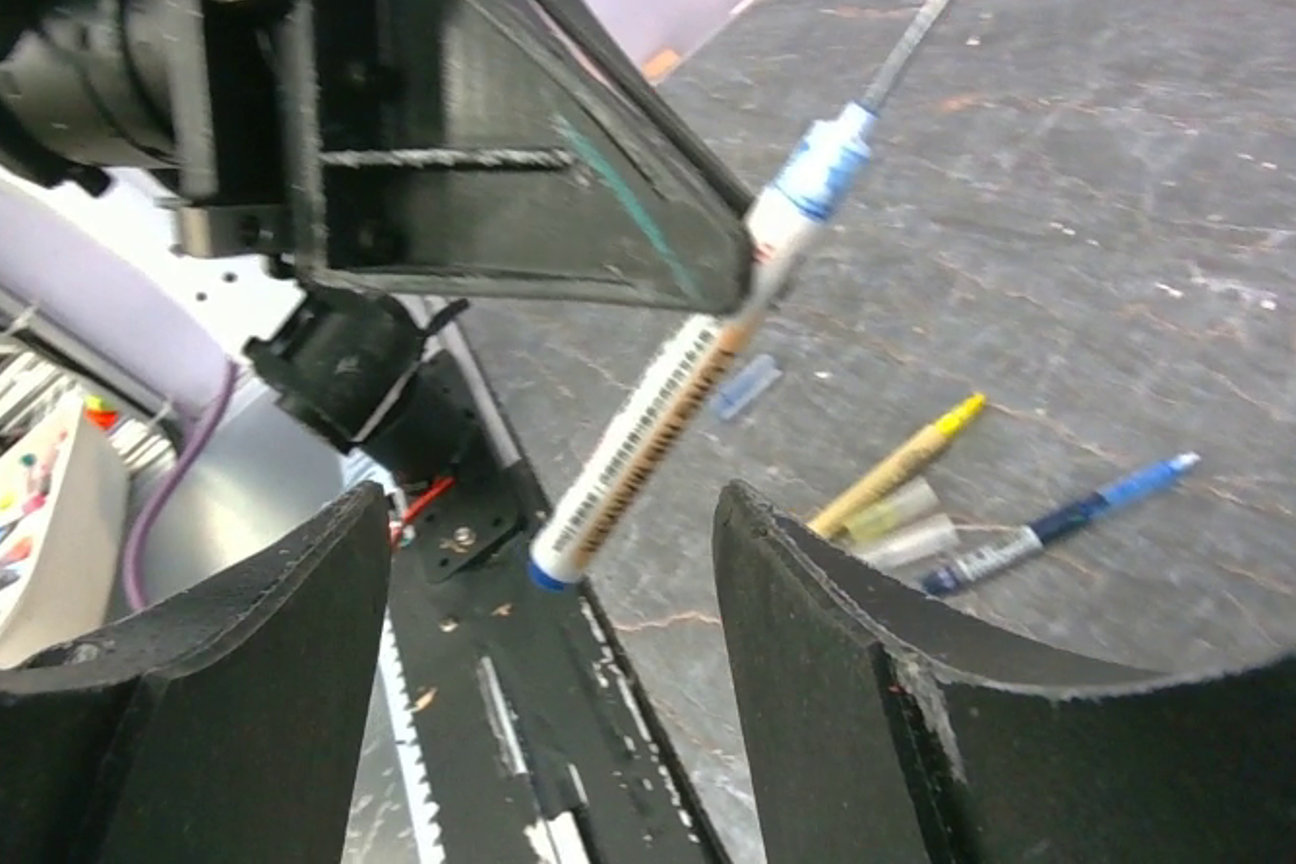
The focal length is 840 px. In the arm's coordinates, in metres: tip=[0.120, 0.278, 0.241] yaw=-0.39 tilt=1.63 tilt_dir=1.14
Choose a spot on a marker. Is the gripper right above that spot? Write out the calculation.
Marker: pixel (1147, 481)
Where the gripper would land: (589, 532)
Offset right in the picture ≈ 0.119 m
Offset up in the picture ≈ 0.100 m
Picture right, in the arm's axes = (cos(yaw), sin(yaw)) = (cos(-0.39), sin(-0.39)) = (0.925, -0.380)
Picture up, in the arm's axes = (-sin(yaw), cos(yaw)) = (0.380, 0.925)
Move = offset right · picture right + offset up · picture up = 0.119 · (0.925, -0.380) + 0.100 · (0.380, 0.925) = (0.148, 0.047) m
Target = tip + move = (0.120, 0.278) + (0.148, 0.047) = (0.268, 0.325) m
Length of the move = √(0.148² + 0.047²) = 0.155 m
Lined up (within 0.02 m)? 0.155 ≥ 0.02, so no
